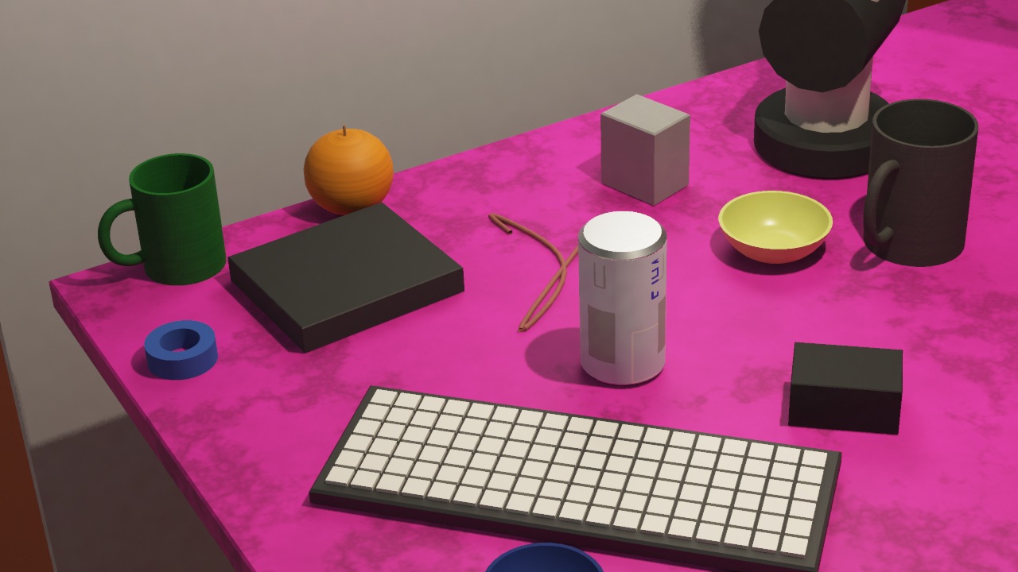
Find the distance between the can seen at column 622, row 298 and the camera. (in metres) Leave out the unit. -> 1.36
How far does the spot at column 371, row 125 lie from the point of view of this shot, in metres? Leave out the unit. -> 1.91
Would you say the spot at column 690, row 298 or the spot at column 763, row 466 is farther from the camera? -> spot at column 690, row 298
